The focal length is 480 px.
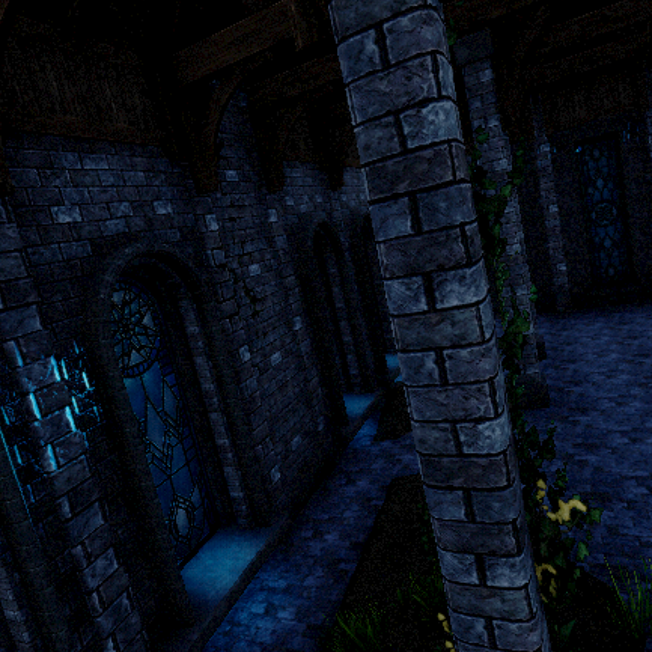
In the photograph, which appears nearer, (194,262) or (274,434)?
(194,262)

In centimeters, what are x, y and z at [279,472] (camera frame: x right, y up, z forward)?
(-76, -231, 764)

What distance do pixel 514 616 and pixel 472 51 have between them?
9.17 m

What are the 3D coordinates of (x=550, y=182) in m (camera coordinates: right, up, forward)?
(7.22, 4.64, 15.93)

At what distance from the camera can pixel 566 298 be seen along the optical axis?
1663 cm

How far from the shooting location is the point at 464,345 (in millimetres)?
2463

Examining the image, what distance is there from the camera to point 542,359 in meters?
12.7

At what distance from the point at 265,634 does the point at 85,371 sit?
12.3ft

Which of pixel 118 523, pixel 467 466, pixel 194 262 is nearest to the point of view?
pixel 467 466

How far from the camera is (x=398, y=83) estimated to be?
2.27 metres

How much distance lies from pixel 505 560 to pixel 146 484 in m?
3.57

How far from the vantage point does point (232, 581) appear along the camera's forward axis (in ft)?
19.0

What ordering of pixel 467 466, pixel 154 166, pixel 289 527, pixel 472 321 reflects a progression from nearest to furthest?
pixel 472 321, pixel 467 466, pixel 154 166, pixel 289 527

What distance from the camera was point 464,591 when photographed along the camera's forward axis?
281 centimetres

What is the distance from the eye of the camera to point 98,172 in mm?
5065

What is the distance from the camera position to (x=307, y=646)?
542cm

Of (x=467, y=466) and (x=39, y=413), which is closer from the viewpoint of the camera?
(x=467, y=466)

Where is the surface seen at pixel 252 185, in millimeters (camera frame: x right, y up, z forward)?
(-1244, 2337, 7936)

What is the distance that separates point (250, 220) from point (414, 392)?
19.0 feet

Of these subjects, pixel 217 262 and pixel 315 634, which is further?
pixel 217 262

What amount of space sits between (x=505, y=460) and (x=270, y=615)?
4747 millimetres

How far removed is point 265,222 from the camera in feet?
26.9

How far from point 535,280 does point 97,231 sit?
1549 cm
